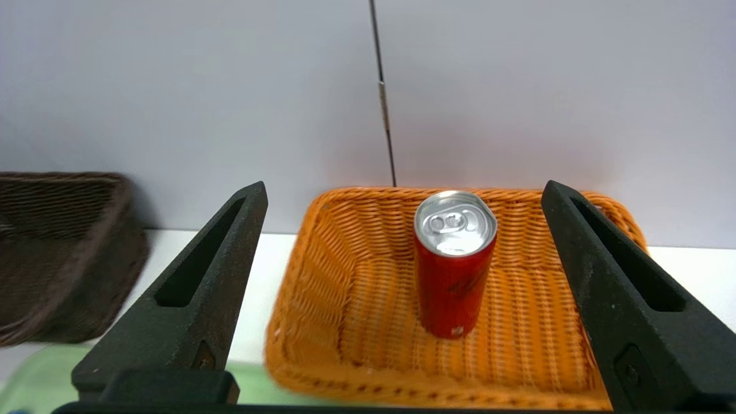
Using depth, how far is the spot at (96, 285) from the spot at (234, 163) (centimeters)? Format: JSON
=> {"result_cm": 19.0}
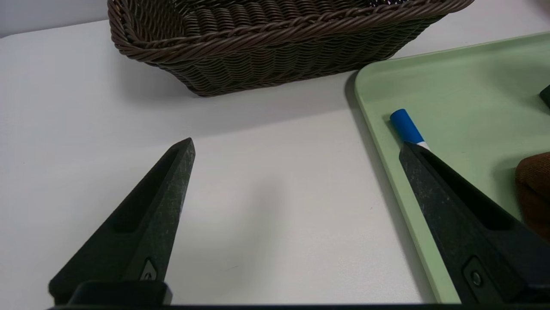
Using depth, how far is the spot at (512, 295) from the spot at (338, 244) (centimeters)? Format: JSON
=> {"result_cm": 17.0}
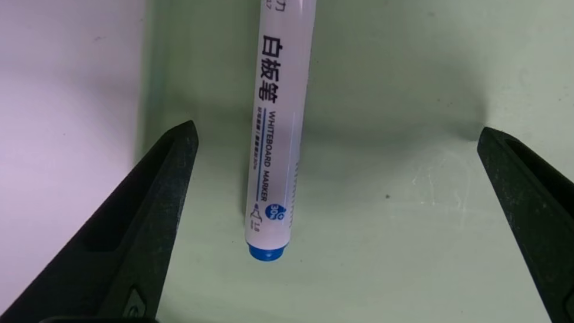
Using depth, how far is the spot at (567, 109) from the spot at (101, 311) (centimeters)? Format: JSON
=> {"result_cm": 14.5}
